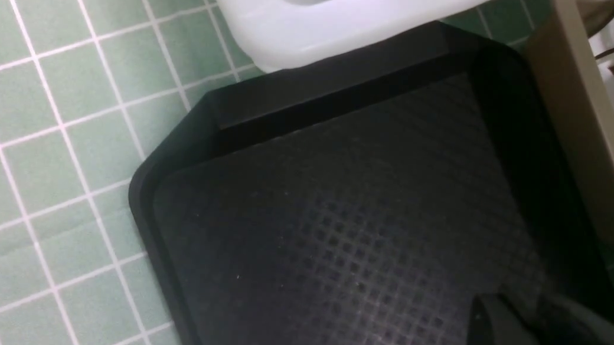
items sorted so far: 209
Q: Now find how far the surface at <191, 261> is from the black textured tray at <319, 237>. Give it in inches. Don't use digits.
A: three inches
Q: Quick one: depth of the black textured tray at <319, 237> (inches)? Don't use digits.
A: fifteen inches
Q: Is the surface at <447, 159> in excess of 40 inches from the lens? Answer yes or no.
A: no
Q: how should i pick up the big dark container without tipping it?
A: hold it by two opposite sides and lift it evenly.
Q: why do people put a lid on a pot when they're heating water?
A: it keeps the heat in so the water boils faster.
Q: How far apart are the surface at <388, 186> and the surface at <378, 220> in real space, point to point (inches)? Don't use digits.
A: one inch
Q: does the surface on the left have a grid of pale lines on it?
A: yes, it does
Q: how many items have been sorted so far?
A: 209 items have been sorted so far.
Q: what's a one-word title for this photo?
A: emptiness
